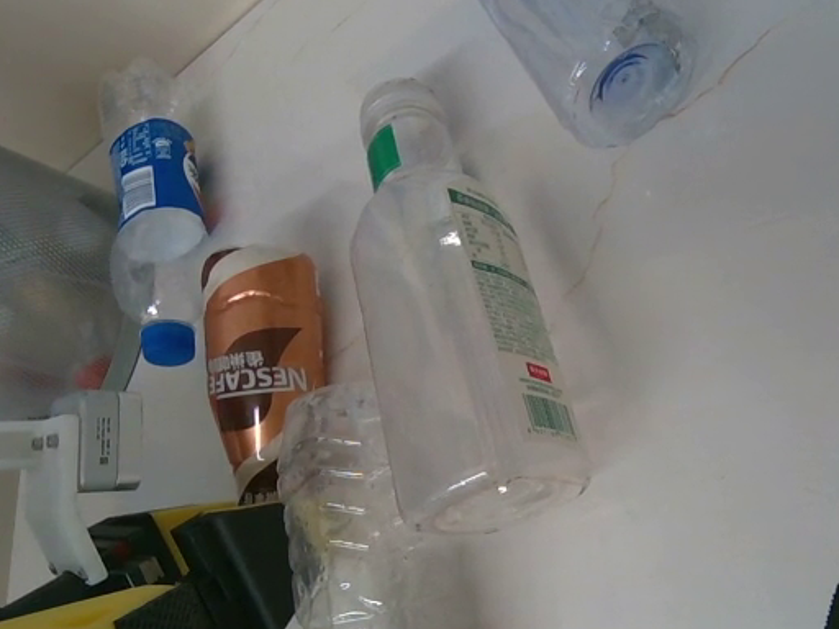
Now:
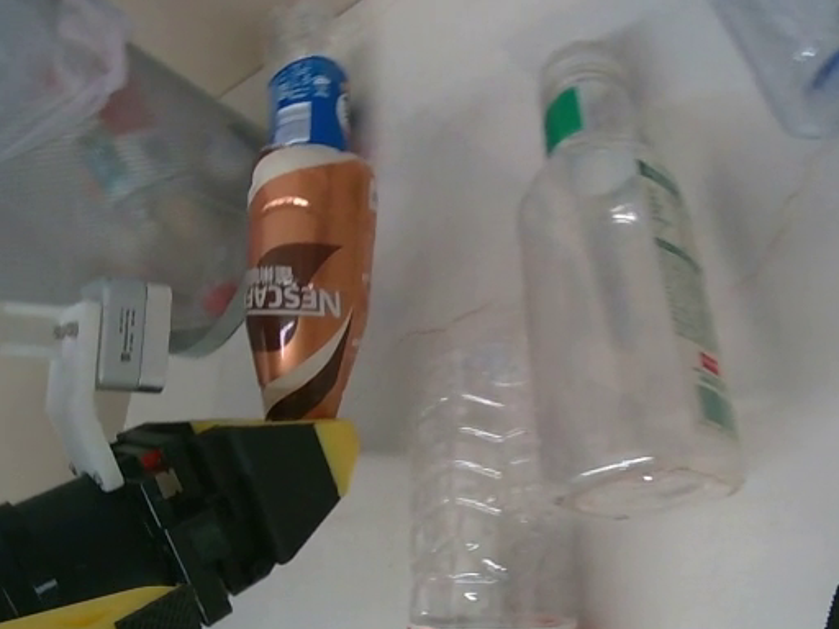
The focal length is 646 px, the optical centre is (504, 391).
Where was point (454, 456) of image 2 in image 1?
[318, 499]
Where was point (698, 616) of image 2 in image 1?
[577, 612]
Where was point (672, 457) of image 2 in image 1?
[505, 469]
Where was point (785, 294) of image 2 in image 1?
[610, 294]
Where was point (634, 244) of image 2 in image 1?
[456, 270]
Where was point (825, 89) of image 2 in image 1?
[606, 102]
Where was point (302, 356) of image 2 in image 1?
moved
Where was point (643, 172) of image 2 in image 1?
[455, 199]
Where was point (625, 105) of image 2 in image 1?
[438, 137]
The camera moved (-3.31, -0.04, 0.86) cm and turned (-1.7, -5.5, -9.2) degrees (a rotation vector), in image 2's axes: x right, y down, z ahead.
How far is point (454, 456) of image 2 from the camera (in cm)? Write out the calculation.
Match in image 1: (318, 499)
Lens distortion: small
Without the rotation = (318, 499) rotated by (1.7, 5.5, 9.2) degrees = (371, 452)
Parallax in x = 371 - 454 = -83 px
Pixels from centre = 371 - 504 = -133 px
Depth = (focal length * move right - pixels from centre * move ahead) / parallax = (646 * (-3.31) - (-133) * 0.86) / (-83) = (-2138.26 - (-114.38)) / (-83) = -2023.88 / (-83) = 24.4 cm
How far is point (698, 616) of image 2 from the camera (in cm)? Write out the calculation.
Match in image 1: (577, 612)
Lens distortion: small
Without the rotation = (577, 612) rotated by (1.7, 5.5, 9.2) degrees = (604, 607)
Parallax in x = 604 - 698 = -94 px
Pixels from centre = 604 - 504 = 100 px
Depth = (focal length * move right - pixels from centre * move ahead) / parallax = (646 * (-3.31) - 100 * 0.86) / (-94) = (-2138.26 - 86) / (-94) = -2224.26 / (-94) = 23.7 cm
